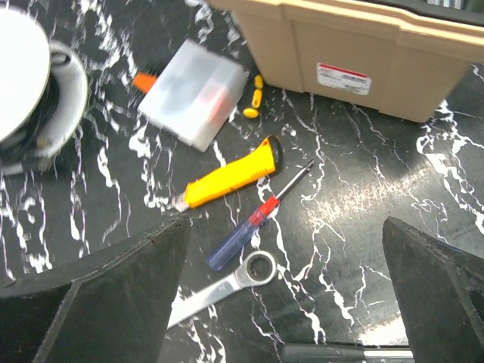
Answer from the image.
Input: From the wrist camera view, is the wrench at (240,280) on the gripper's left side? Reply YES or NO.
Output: YES
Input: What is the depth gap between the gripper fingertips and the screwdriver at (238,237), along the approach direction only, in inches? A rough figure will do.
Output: 4 in
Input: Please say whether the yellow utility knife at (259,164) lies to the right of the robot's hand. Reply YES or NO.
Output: NO
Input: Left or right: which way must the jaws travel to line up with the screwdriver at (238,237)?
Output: left
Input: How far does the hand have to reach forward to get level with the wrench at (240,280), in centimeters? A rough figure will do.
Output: 6 cm
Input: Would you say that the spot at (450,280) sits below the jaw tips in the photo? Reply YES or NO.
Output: YES
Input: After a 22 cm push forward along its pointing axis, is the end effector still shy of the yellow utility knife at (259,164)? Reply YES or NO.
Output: NO
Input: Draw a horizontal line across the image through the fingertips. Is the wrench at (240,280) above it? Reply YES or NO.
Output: NO
